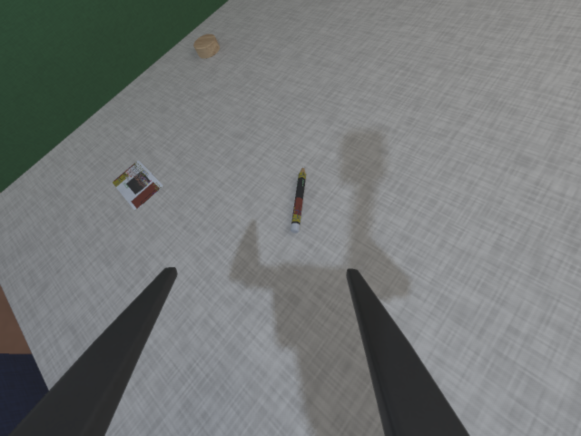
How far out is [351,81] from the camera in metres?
0.419

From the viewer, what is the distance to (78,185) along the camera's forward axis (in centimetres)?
45.5

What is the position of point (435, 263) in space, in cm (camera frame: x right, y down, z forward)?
(14.5, 4.6, 27.3)

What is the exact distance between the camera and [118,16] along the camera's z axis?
706 millimetres

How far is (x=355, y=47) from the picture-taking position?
45.3cm

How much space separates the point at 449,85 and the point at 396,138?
0.113 metres

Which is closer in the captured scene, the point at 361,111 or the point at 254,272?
the point at 254,272

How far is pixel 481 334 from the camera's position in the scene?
238 mm

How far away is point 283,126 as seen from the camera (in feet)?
1.338

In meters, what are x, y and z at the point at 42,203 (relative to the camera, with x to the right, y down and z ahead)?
(-0.415, -0.025, 0.456)

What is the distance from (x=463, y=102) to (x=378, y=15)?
0.818 feet

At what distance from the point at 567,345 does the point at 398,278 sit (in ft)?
0.444

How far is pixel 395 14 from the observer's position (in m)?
0.468

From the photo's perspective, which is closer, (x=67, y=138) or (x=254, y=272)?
(x=254, y=272)

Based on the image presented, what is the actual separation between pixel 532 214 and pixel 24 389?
0.988 meters

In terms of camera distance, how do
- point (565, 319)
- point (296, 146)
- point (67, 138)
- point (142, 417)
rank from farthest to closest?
point (67, 138), point (296, 146), point (142, 417), point (565, 319)

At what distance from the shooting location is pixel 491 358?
0.229m
